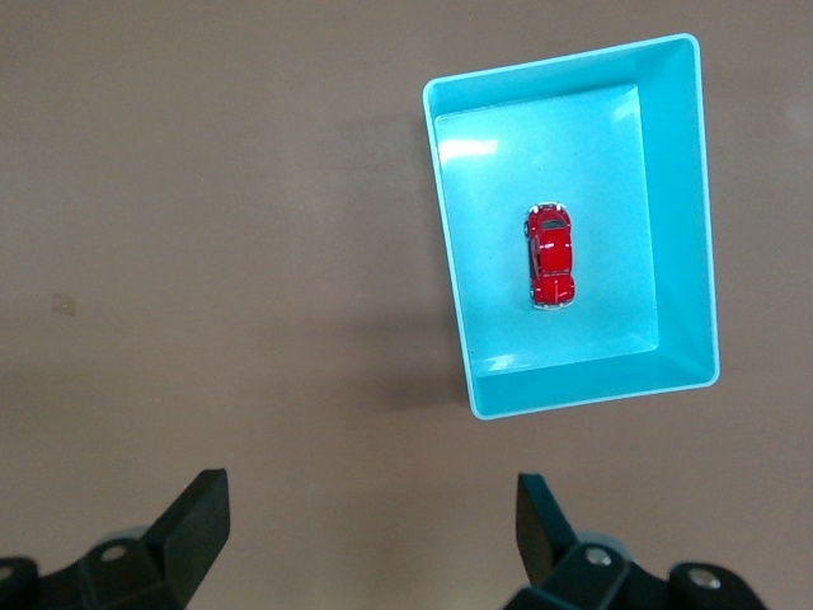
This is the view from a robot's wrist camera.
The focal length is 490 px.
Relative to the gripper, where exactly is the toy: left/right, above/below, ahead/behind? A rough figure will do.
right: 6 inches / up: 3 inches / forward: 14 inches

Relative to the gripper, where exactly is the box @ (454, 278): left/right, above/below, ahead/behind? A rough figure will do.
right: 2 inches / up: 2 inches / forward: 12 inches

